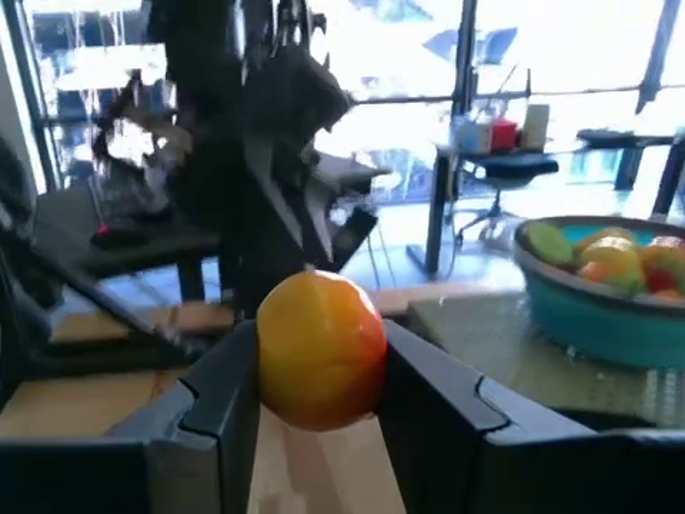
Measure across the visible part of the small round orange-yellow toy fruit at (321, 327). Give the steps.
Actual span ≈ 3.2 cm
Endpoints: (321, 271), (321, 430)
Apparent span = 430 - 271 = 159 px
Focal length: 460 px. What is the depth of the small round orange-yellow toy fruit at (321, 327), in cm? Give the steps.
Distance = focal length × actual span / apparent span = 460 × 3.2 / 159 = 9.3 cm
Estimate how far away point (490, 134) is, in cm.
212.6
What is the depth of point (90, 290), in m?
0.591
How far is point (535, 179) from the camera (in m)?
2.815
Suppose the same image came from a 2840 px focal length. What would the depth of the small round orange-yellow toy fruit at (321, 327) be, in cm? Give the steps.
Distance = focal length × actual span / apparent span = 2840 × 3.2 / 159 = 57.2 cm
